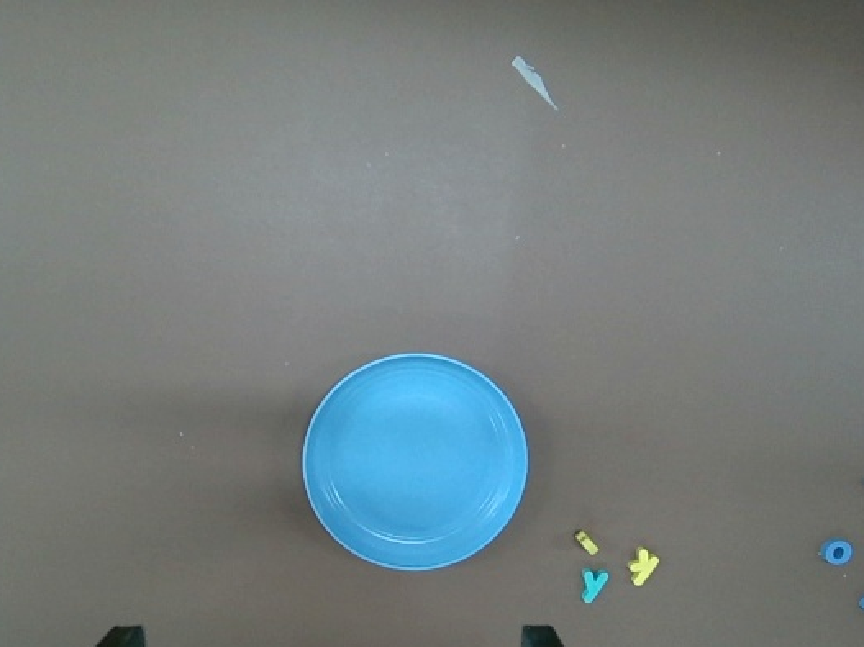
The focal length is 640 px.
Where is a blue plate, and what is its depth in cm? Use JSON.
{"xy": [415, 443], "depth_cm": 57.6}
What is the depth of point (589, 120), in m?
0.538
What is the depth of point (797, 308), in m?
0.567
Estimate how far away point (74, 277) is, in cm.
55.2
